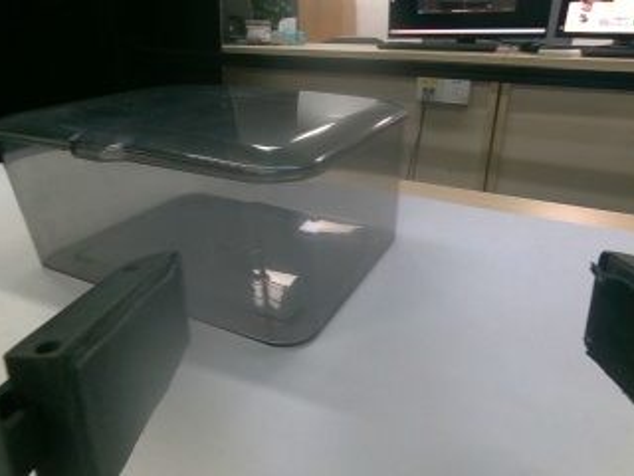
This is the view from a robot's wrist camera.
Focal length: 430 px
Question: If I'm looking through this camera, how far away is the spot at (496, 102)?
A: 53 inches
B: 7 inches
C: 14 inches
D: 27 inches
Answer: A: 53 inches

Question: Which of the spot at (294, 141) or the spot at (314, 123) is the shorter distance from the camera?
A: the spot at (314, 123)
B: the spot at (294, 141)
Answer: B: the spot at (294, 141)

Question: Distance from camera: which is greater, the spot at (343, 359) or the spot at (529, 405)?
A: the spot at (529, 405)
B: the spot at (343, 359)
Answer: B: the spot at (343, 359)

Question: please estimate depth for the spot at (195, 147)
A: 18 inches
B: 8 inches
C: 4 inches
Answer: B: 8 inches

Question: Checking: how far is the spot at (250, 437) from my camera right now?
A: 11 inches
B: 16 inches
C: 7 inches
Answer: C: 7 inches

